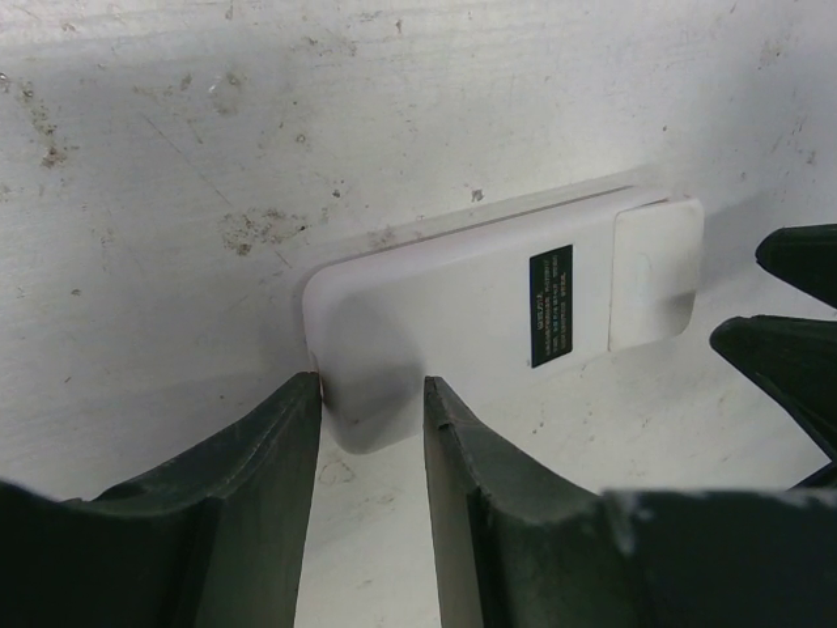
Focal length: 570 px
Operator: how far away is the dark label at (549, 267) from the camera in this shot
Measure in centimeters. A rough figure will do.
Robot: That's 17 cm.
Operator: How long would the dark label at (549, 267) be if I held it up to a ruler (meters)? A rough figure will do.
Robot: Around 0.04 m, longest side.
